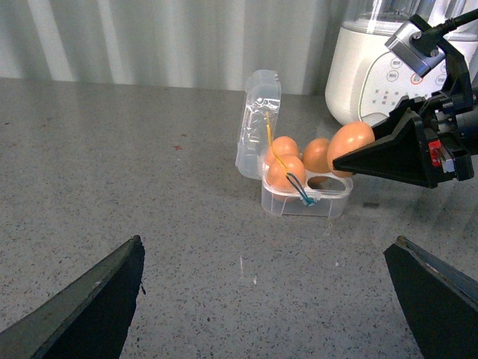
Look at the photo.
fingertip-to-egg at pixel <355, 134> distance - 22 cm
